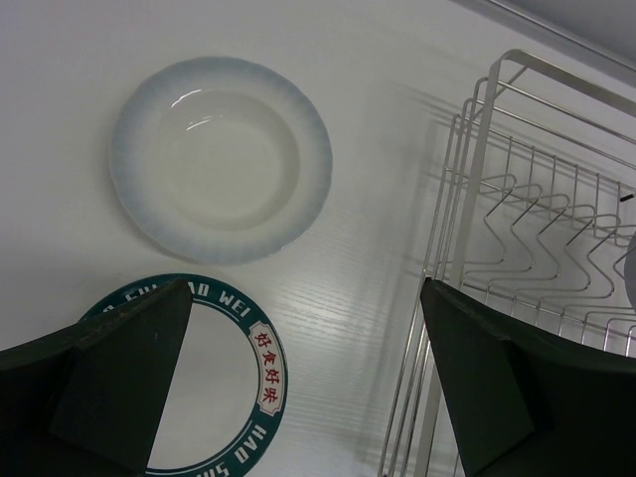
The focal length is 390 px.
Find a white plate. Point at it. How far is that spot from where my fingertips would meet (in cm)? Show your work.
Where the fingertips would meet: at (304, 287), depth ≈ 14.9 cm
White plate: at (222, 148), depth ≈ 35.0 cm
Ahead = object depth − fingertip depth = 35.0 − 14.9 = 20.1 cm
Right of the fingertips ≈ -8.3 cm
Down from the fingertips ≈ -10.0 cm
Straight-line distance = √(ahead² + right² + down²) = √(20.1² + (-8.3)² + (-10.0)²) = 23.9 cm
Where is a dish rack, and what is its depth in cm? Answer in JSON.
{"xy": [533, 228], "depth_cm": 42.8}
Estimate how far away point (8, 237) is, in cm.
29.9
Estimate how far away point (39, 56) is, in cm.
32.5
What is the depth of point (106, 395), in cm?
9.0
